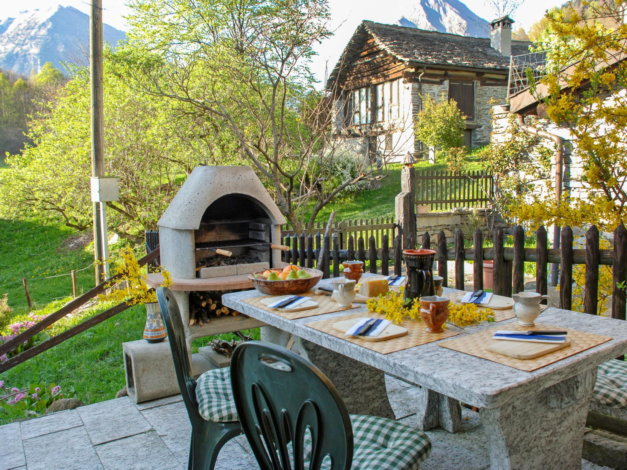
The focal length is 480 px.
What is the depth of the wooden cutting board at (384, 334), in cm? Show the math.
Edge pixels: (335, 323), (402, 336)
Actual span ≈ 27.8 cm
Span in the image = √((402 - 335)² + (336 - 323)²) = 68 px
Depth = focal length · actual span / span in the image = 480 · 27.8 / 68 = 196.2 cm
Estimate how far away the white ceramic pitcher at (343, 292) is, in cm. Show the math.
Edge pixels: (343, 278), (343, 307)
Actual span ≈ 15.1 cm
Span in the image = 307 - 278 = 29 px
Depth = focal length · actual span / span in the image = 480 · 15.1 / 29 = 249.9 cm
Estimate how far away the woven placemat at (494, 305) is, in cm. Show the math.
Edge pixels: (444, 294), (513, 304)
Actual span ≈ 32.8 cm
Span in the image = √((513 - 444)² + (304 - 294)²) = 70 px
Depth = focal length · actual span / span in the image = 480 · 32.8 / 70 = 224.9 cm
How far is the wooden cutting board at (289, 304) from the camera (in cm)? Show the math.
Edge pixels: (261, 302), (317, 302)
Actual span ≈ 29.8 cm
Span in the image = 317 - 261 = 56 px
Depth = focal length · actual span / span in the image = 480 · 29.8 / 56 = 255.4 cm
